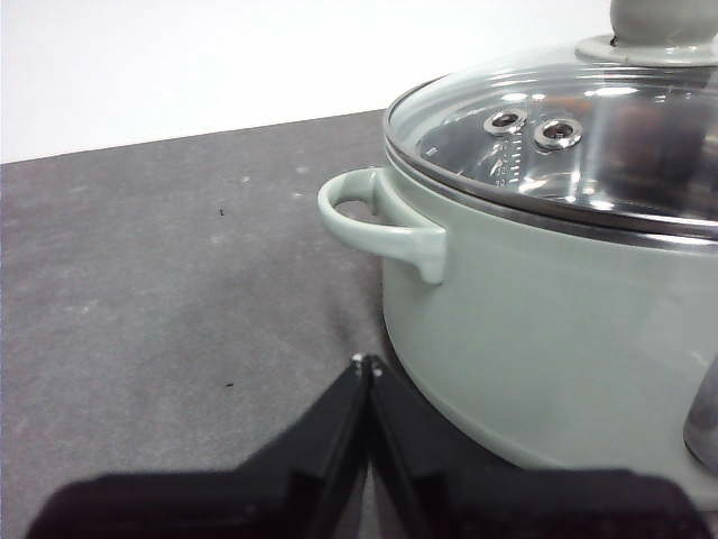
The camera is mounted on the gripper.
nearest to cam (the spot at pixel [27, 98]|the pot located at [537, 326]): The pot located at [537, 326].
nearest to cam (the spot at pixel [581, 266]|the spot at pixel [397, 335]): The spot at pixel [581, 266].
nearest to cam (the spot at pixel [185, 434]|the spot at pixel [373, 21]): The spot at pixel [185, 434].
